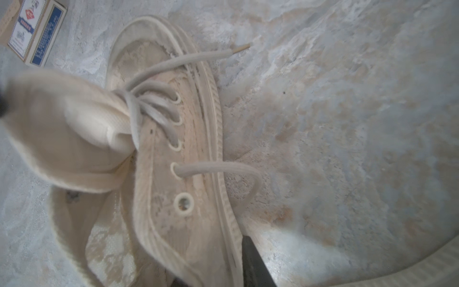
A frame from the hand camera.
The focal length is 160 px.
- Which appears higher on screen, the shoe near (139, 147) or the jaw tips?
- The shoe near (139, 147).
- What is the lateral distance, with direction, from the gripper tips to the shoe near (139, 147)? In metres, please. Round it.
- Left: 0.04 m.
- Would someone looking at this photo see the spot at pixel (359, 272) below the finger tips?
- Yes.
